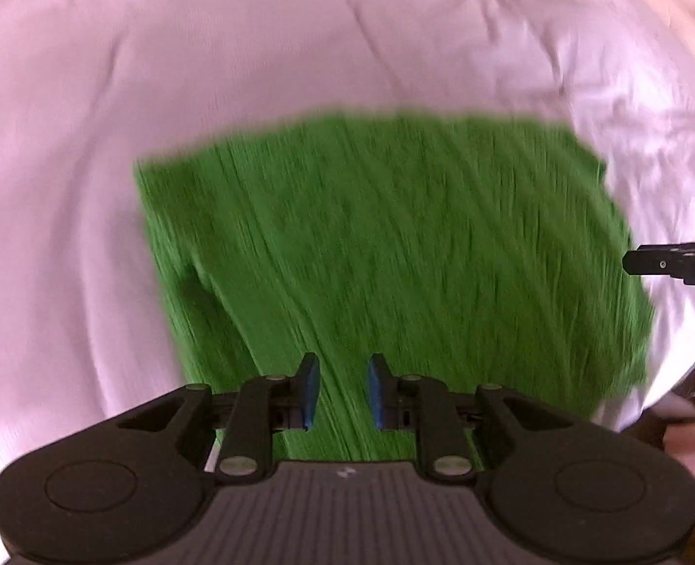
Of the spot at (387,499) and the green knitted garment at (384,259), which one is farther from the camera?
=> The green knitted garment at (384,259) is further.
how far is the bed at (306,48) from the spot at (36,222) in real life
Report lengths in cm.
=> Somewhere around 30.5 cm.
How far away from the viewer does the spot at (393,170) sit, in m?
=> That's 0.226 m.
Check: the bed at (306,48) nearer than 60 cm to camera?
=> yes
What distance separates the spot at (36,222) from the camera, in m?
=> The depth is 0.199 m.
